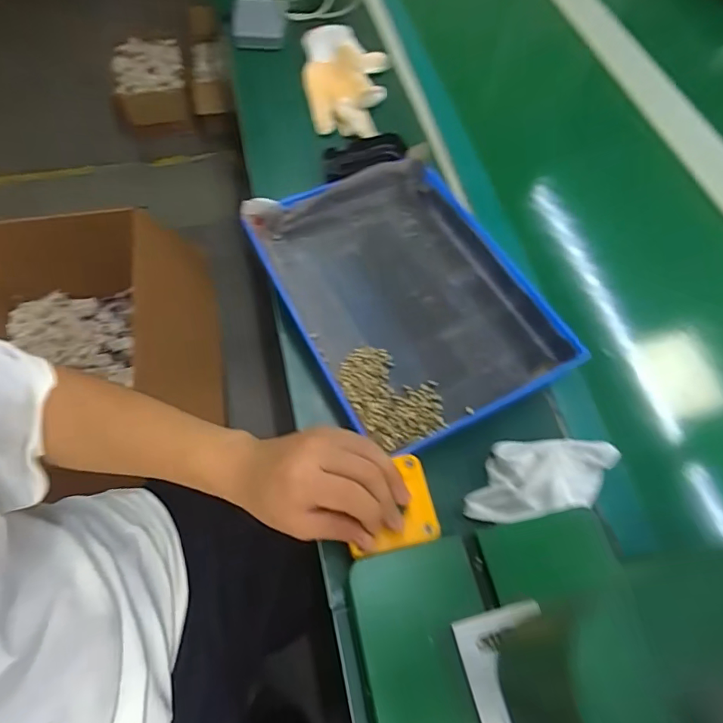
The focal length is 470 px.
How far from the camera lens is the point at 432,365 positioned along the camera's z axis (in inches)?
18.86

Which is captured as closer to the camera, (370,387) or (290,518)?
(290,518)

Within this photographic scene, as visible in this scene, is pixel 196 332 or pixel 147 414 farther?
pixel 196 332

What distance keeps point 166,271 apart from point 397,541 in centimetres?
113.6

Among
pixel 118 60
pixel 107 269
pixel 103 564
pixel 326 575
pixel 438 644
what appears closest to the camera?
pixel 438 644

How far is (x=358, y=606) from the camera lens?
0.355 m

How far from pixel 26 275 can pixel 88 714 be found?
3.976 ft

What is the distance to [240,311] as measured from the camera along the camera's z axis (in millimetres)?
1328

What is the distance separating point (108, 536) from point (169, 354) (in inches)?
36.78

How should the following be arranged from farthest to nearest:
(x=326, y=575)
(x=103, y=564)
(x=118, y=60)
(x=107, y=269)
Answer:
(x=118, y=60) → (x=107, y=269) → (x=103, y=564) → (x=326, y=575)

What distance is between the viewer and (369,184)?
22.94 inches

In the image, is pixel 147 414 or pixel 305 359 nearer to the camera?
pixel 147 414

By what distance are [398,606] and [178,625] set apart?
261 mm

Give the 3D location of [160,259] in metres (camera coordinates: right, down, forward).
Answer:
(-0.529, -0.270, 1.249)

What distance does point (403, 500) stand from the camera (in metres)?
0.346

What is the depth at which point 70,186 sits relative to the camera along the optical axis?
171.8cm

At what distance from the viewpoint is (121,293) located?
129.9cm

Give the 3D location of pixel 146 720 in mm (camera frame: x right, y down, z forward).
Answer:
(-181, 302, 400)

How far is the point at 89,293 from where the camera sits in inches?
50.82

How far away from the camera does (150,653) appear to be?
0.426 meters

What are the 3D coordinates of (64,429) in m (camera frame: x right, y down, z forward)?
(-0.254, 0.058, 0.405)

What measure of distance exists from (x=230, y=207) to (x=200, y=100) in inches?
14.40

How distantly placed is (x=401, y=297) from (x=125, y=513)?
1.262ft
